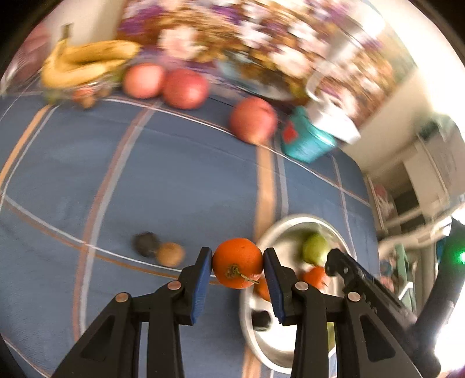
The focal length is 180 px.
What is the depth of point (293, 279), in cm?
8.0
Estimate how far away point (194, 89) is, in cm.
23.3
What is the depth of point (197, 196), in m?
0.216
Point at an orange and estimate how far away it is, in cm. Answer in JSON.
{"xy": [237, 262], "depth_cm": 10.6}
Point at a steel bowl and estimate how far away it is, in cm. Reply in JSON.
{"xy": [279, 230], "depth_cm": 21.5}
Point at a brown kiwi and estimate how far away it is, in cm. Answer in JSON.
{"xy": [171, 254], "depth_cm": 16.3}
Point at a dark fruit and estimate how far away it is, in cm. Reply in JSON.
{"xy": [146, 243], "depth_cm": 15.9}
